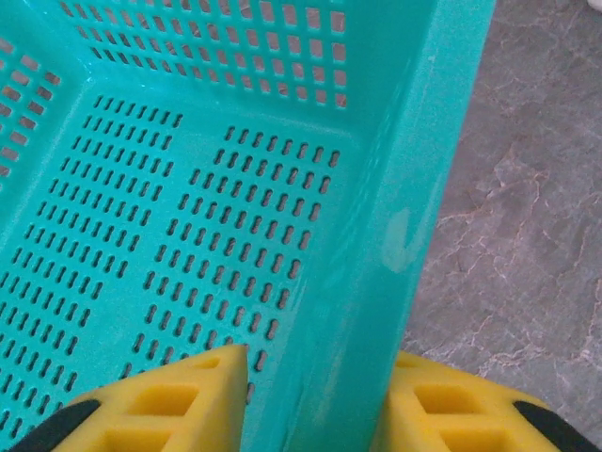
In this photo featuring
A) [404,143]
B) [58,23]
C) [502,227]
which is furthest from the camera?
[58,23]

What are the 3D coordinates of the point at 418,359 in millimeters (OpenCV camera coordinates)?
(25, 30, 81)

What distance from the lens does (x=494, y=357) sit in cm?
15.5

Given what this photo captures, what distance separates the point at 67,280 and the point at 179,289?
63 millimetres

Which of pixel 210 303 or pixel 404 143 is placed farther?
pixel 210 303

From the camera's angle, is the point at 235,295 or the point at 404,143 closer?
the point at 404,143

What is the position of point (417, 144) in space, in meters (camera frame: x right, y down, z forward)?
(0.022, -0.015, 0.071)

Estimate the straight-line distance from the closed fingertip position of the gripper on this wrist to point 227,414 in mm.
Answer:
26

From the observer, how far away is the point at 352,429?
0.206 ft

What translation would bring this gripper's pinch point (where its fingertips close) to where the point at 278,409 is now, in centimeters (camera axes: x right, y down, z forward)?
(-1.2, 4.6, 6.6)

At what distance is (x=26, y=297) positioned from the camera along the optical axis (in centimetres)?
19.4

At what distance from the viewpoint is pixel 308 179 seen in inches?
7.45

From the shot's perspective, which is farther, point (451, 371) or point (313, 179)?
point (313, 179)

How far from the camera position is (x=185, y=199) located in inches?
7.76

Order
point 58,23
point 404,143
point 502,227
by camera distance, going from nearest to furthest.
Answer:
point 404,143 < point 502,227 < point 58,23

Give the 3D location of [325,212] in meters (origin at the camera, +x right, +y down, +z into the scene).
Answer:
(0.010, -0.005, 0.180)

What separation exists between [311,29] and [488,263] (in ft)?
0.41

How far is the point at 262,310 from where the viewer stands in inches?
6.81

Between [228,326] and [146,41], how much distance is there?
0.14 m

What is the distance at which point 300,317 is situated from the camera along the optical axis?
6.62 inches

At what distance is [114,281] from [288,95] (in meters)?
0.13

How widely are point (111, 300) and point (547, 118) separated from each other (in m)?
0.24

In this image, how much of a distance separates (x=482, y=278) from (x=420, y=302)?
2.9 centimetres

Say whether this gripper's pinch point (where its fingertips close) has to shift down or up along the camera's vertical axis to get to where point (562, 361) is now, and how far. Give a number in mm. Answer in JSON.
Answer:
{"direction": "down", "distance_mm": 22}

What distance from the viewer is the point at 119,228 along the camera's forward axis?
0.20 metres

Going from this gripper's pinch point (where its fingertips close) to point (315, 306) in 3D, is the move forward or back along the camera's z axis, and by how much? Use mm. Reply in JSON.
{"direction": "forward", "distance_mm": 72}

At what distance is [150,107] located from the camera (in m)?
0.21
